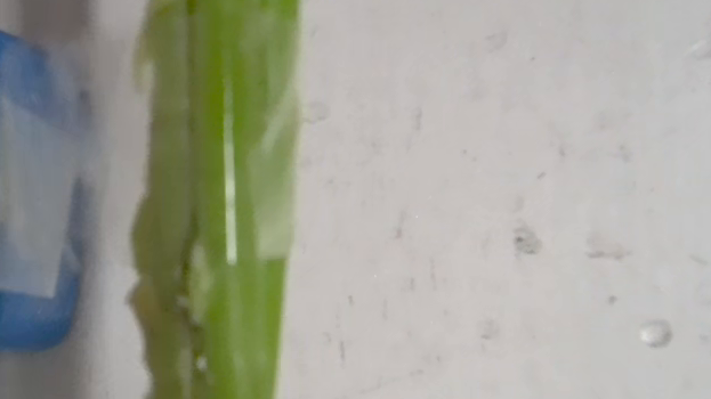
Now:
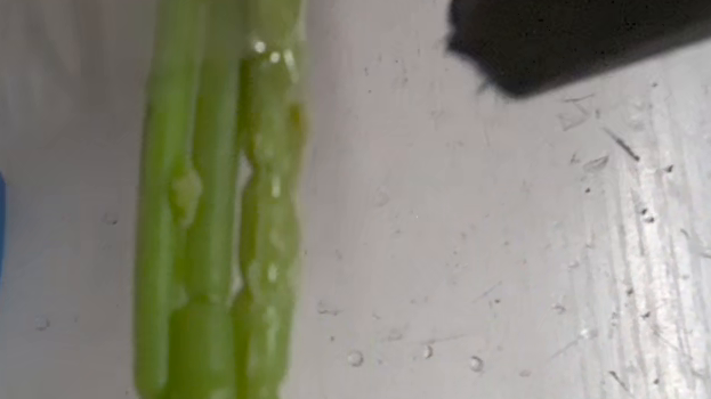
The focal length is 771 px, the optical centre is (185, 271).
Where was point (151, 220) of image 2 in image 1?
moved
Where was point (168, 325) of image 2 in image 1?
moved
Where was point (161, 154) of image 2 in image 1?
moved
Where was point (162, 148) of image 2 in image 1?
moved
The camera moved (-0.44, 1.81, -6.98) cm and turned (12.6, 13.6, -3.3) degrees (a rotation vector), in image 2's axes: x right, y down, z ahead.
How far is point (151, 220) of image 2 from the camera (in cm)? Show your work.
In image 1: it moved, so can't triangulate
Depth ≈ 7.0 cm
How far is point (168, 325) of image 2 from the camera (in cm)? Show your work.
In image 1: it moved, so can't triangulate
Depth ≈ 6.7 cm
